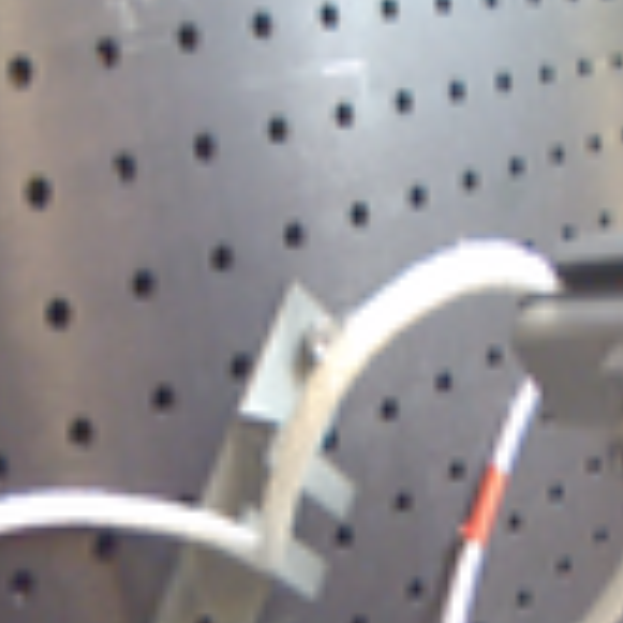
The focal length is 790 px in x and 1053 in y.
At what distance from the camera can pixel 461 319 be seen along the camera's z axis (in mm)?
274

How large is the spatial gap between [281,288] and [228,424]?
0.034 metres

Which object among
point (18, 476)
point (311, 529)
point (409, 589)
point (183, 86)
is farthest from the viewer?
point (409, 589)

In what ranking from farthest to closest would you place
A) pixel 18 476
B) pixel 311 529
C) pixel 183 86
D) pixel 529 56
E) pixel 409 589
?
pixel 529 56, pixel 409 589, pixel 311 529, pixel 183 86, pixel 18 476

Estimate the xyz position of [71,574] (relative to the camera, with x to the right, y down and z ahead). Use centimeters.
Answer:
(-6.5, 5.3, 20.2)

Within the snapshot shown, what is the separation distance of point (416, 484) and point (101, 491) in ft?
0.356

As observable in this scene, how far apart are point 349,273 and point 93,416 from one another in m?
0.088

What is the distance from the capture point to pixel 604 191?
1.034ft

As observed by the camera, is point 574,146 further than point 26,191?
Yes

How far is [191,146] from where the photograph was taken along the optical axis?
22.1 centimetres

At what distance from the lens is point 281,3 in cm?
23.6

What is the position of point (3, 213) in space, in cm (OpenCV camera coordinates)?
(-8.0, -1.9, 19.4)

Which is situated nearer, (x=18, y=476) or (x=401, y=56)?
(x=18, y=476)

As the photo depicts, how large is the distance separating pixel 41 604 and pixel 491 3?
8.76 inches

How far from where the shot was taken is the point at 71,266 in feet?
0.667

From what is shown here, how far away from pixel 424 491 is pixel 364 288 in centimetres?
5.8

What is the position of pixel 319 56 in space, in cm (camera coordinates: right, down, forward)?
(0.2, -6.0, 24.3)

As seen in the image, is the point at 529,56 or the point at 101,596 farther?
the point at 529,56

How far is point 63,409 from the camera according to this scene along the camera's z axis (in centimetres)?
20.2

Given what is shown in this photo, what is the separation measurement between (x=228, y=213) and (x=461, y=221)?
8.9 cm

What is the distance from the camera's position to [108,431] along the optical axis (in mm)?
209

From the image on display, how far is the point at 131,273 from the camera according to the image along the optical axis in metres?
0.212

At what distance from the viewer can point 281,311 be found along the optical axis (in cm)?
23.3
